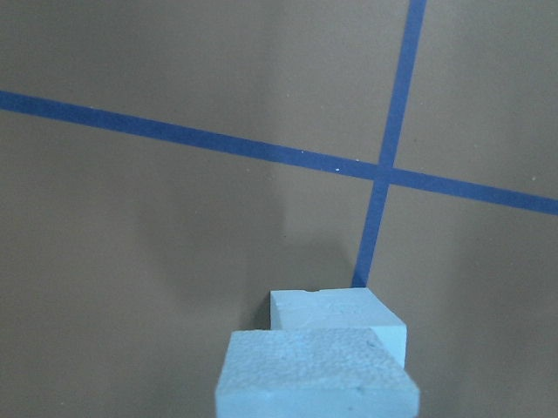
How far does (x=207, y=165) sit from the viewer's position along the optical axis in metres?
0.234

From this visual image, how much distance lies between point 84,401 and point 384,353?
20.5 centimetres

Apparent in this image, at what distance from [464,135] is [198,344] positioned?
0.682 ft

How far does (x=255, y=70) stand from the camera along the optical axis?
0.230 meters

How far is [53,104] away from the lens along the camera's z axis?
8.63 inches

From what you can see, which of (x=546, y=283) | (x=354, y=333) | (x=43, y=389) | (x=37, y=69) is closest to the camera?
(x=354, y=333)

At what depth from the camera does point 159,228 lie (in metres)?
0.235

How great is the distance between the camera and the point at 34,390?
0.239m

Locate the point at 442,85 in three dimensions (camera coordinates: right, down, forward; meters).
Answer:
(0.098, -0.075, 0.244)

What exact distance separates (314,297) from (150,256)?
99 millimetres

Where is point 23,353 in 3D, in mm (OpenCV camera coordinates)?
(-150, 83, 235)

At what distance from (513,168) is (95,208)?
25.6cm

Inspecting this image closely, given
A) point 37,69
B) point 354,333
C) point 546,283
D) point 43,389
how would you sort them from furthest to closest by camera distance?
point 546,283, point 43,389, point 37,69, point 354,333

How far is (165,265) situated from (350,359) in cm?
14.8

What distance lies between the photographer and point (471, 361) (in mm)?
271

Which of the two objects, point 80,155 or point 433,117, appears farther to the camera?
point 433,117

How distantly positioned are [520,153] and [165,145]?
0.716 ft

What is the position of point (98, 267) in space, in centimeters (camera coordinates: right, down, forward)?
(-10.5, 3.3, 23.4)

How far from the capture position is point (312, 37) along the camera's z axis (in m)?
0.231

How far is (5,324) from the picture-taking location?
0.761ft

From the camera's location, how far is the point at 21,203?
22.4 cm

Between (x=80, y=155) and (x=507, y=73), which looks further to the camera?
(x=507, y=73)

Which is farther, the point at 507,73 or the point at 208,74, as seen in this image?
the point at 507,73
